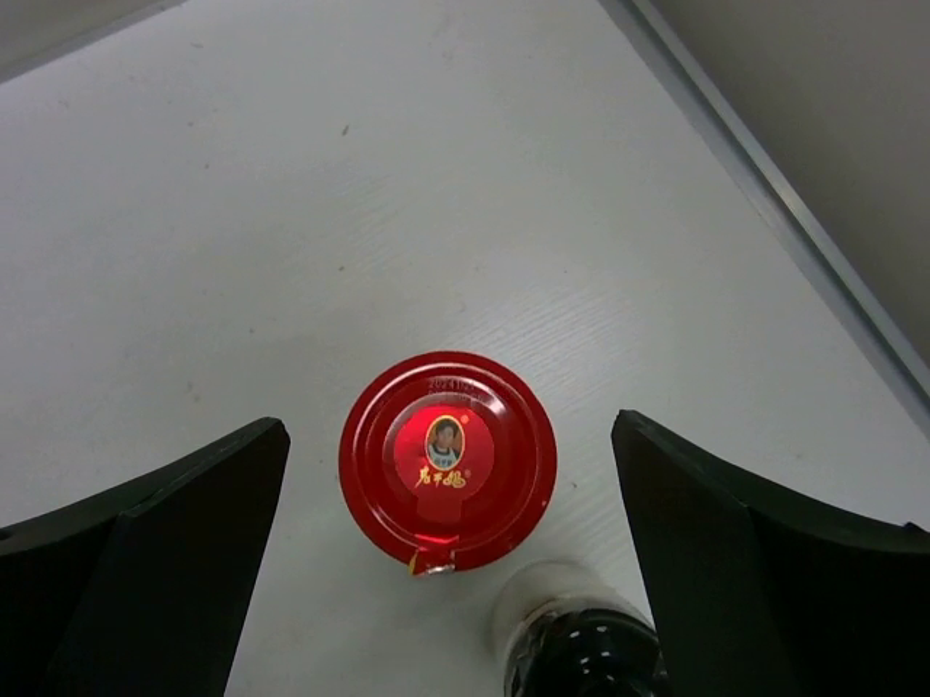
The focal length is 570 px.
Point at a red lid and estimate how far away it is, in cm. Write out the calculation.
Position in the image: (446, 449)
Endpoints: (399, 365), (495, 557)
Size in pixels = sqrt((495 - 399)^2 + (557 - 365)^2) = 215 px
True size: about 6.4 cm
Depth = focal length * true size / size in pixels = 570 * 6.4 / 215 = 17.0 cm
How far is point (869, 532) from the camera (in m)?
0.07
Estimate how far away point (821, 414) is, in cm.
30.8
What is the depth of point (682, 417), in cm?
30.8
